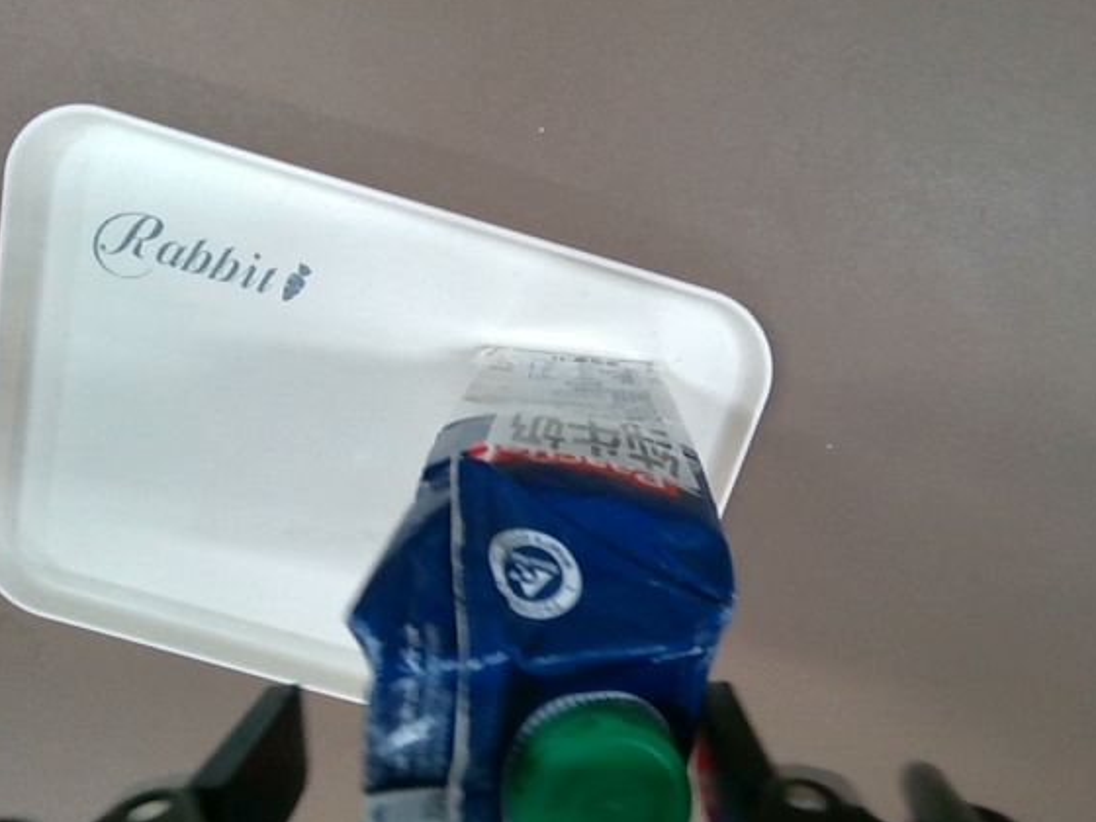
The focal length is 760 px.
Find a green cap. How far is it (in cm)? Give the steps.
Pixel: (597, 795)
Edges: (503, 793), (689, 793)
Span in the image = 689 - 503 = 186 px
Actual span ≈ 3.0 cm
Depth = focal length · actual span / span in the image = 760 · 3.0 / 186 = 12.3 cm
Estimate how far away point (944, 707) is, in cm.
35.2
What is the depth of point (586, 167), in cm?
29.1
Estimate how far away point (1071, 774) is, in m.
0.360
